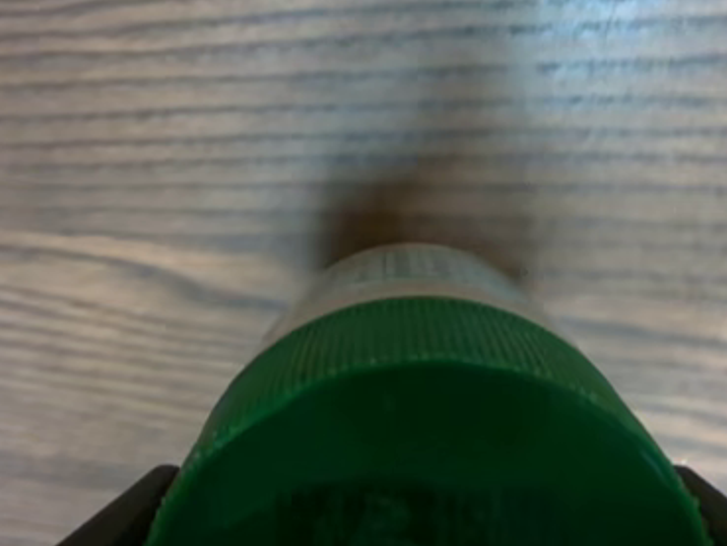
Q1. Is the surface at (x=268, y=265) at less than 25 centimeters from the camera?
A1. Yes

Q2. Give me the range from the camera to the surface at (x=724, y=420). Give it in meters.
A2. 0.171 meters

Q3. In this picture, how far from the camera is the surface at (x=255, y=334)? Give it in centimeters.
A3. 18.6 centimeters

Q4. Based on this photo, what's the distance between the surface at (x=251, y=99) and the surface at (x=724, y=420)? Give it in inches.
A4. 6.2 inches

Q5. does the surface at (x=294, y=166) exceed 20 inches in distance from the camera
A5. No

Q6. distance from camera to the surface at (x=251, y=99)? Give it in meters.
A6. 0.169 meters

